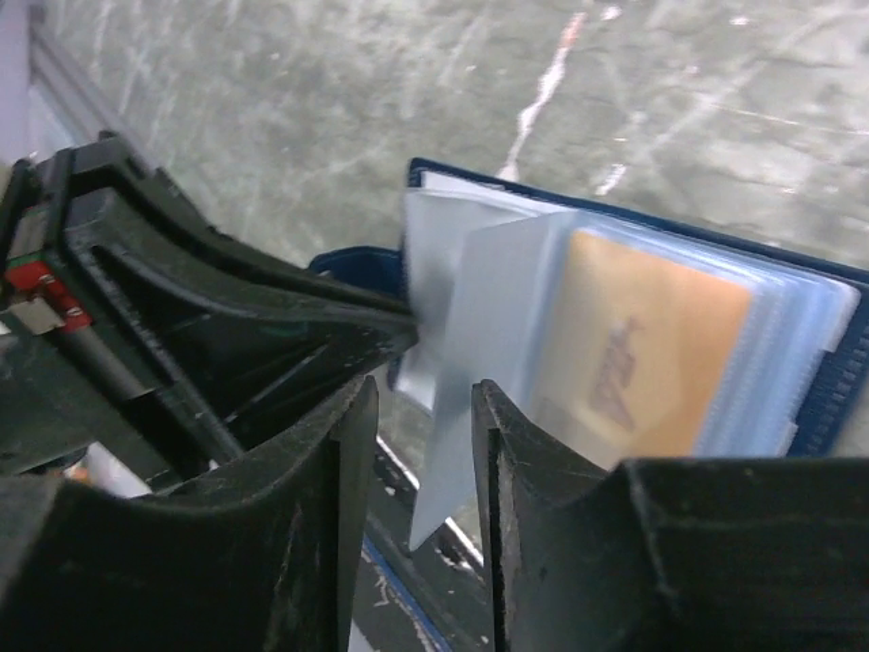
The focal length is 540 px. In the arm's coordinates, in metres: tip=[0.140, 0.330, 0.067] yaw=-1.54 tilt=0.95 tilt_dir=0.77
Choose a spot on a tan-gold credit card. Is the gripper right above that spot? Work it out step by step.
Tan-gold credit card: pixel (652, 353)
Where the gripper would land: (467, 370)
Gap right in the picture ≈ 0.044 m
Gap up in the picture ≈ 0.009 m
Picture right, in the arm's axes = (cos(yaw), sin(yaw)) = (cos(-1.54), sin(-1.54)) = (0.031, -1.000)
Picture up, in the arm's axes = (-sin(yaw), cos(yaw)) = (1.000, 0.031)
Move = gap right × picture right + gap up × picture up = 0.044 × (0.031, -1.000) + 0.009 × (1.000, 0.031) = (0.010, -0.044) m
New position = tip + move = (0.140, 0.330) + (0.010, -0.044) = (0.150, 0.286) m
Distance to move = √(0.010² + (-0.044)²) = 0.045 m
Lined up (within 0.02 m)? 0.045 ≥ 0.02, so no
